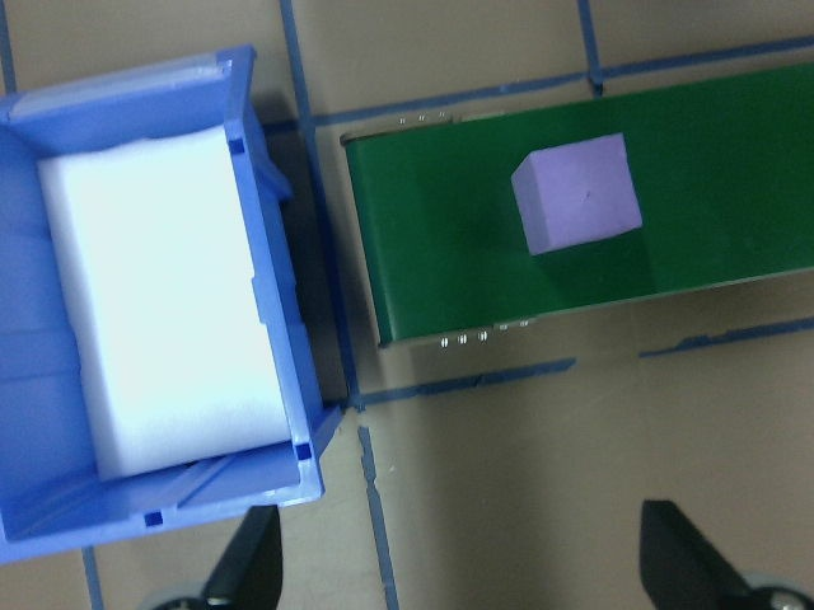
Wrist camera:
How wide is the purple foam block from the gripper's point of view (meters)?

0.073

